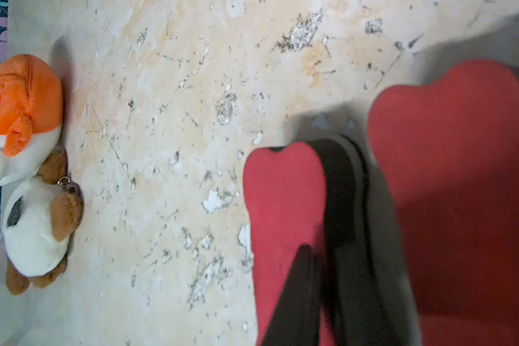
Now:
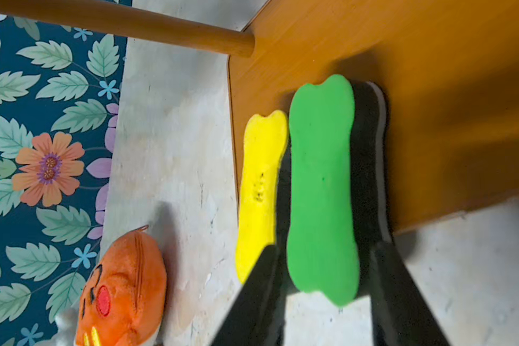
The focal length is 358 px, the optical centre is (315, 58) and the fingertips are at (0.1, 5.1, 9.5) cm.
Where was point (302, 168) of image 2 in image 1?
out of view
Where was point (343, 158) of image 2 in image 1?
out of view
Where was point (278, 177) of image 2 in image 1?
out of view
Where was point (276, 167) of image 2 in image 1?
out of view
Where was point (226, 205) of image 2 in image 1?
out of view
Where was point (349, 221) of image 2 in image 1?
out of view
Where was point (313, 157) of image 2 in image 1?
out of view
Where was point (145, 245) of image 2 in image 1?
[35, 59]
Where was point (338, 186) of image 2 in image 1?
out of view
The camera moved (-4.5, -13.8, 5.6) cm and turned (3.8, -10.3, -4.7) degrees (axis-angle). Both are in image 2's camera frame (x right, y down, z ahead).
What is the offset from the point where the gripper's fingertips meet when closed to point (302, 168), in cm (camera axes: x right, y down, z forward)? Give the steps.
In image 1: out of view, so can't triangulate
Estimated depth ≈ 14.0 cm
Right of the camera ≈ -0.5 cm
Down from the camera ≈ 4.0 cm
Offset = (right, down, depth) − fingertips = (-0.5, 4.0, 14.0) − (0.1, 5.1, 9.5) = (-0.6, -1.1, 4.5) cm
Between the fingers? no
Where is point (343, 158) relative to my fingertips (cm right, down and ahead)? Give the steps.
In image 1: out of view, so can't triangulate
Estimated depth ≈ 12.5 cm
Right of the camera ≈ 1.0 cm
Down from the camera ≈ 3.3 cm
Offset = (right, down, depth) − fingertips = (1.0, 3.3, 12.5) − (0.1, 5.1, 9.5) = (0.9, -1.8, 3.0) cm
Between the fingers? no
